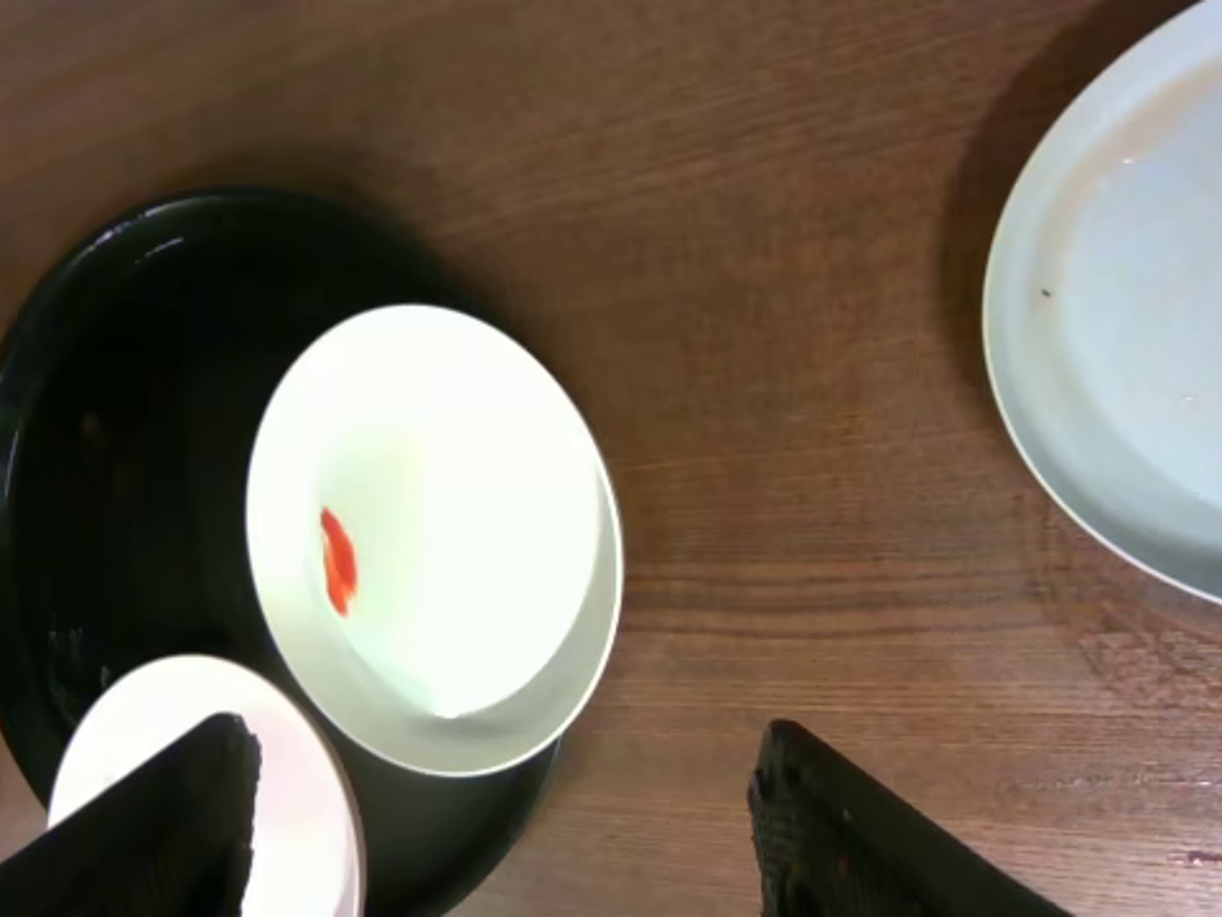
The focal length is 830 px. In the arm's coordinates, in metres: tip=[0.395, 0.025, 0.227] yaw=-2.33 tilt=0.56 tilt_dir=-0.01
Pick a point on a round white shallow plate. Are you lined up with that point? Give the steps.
Round white shallow plate: pixel (1154, 266)
Going straight down, the gripper lands at: (747, 531)
Error right in the picture ≈ 0.123 m
Error up in the picture ≈ 0.091 m
Picture right, in the arm's axes = (cos(yaw), sin(yaw)) = (cos(-2.33), sin(-2.33)) = (-0.688, -0.725)
Picture up, in the arm's axes = (-sin(yaw), cos(yaw)) = (0.725, -0.688)
Move = error right × picture right + error up × picture up = 0.123 × (-0.688, -0.725) + 0.091 × (0.725, -0.688) = (-0.019, -0.152) m
Target = tip + move = (0.395, 0.025) + (-0.019, -0.152) = (0.376, -0.127) m
Length of the move = √((-0.019)² + (-0.152)²) = 0.153 m
Lined up (within 0.02 m)? 0.153 ≥ 0.02, so no
